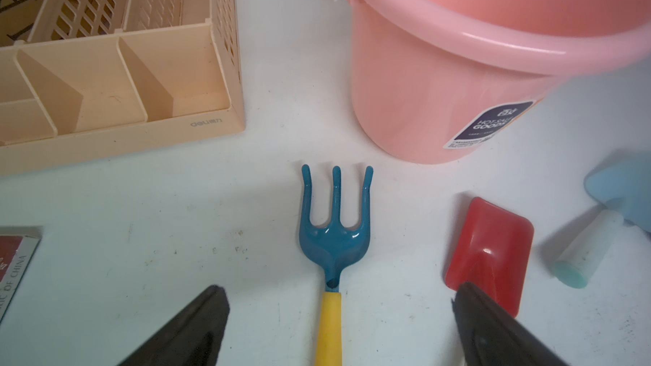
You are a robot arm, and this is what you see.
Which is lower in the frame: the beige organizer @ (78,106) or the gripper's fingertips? the gripper's fingertips
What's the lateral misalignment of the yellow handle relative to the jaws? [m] 0.011 m left
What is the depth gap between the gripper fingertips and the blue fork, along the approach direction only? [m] 0.112 m
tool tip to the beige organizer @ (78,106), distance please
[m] 0.339 m
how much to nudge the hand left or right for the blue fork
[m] 0.009 m left
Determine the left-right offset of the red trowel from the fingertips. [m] 0.154 m right
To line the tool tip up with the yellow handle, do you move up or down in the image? down
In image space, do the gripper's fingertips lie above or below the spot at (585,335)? above
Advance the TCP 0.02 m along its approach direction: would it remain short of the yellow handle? yes
